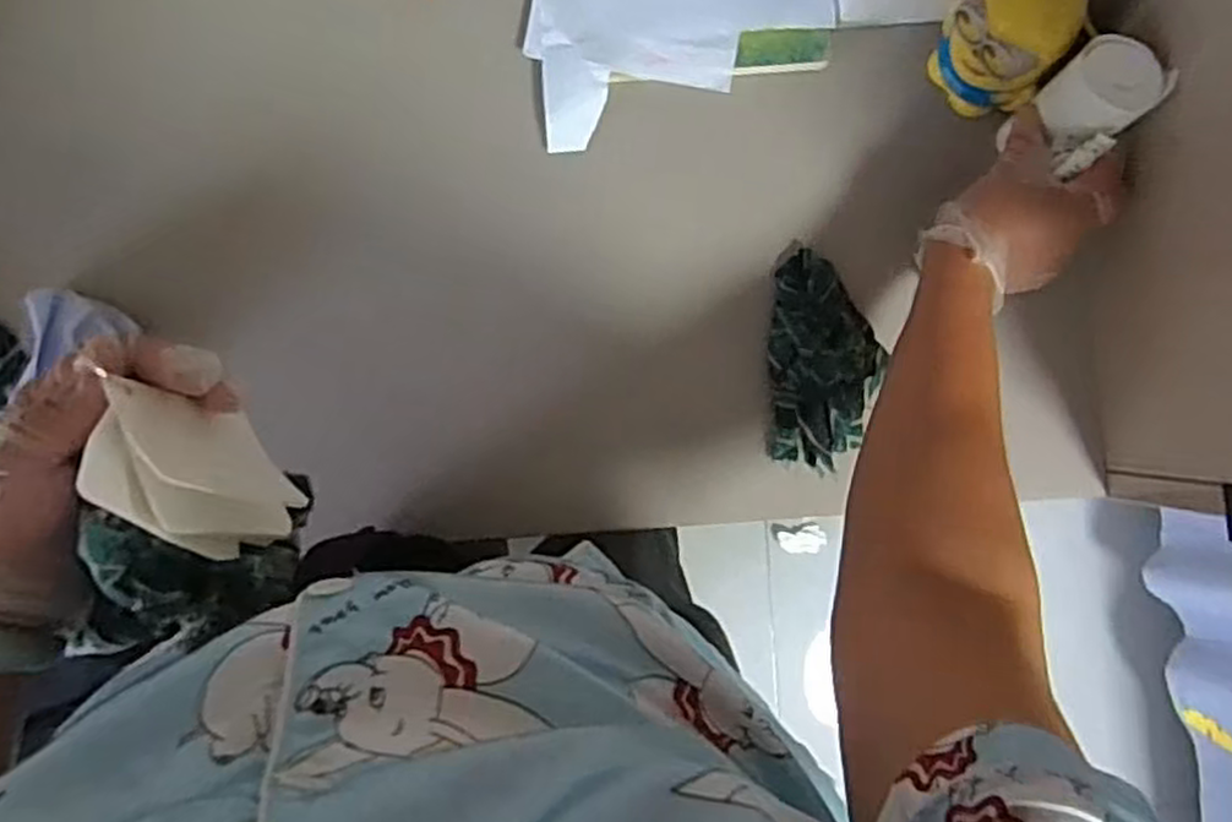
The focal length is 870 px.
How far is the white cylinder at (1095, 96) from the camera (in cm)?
52.2
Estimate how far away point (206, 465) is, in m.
0.342
